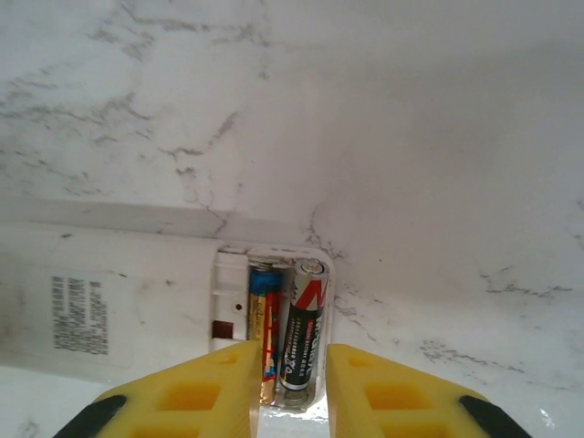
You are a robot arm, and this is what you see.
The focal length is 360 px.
> Relative to where the hand is now, is the white remote control seen at 119,310 left or right?
left
> Could you estimate how far the white remote control seen at 119,310 is from the camera (millimeters)? Roughly is fine. Number only.
115
> The distance from the gripper fingertips to the batteries seen at 288,333 is what (millimeters)? Roughly is fine. Number only.
16
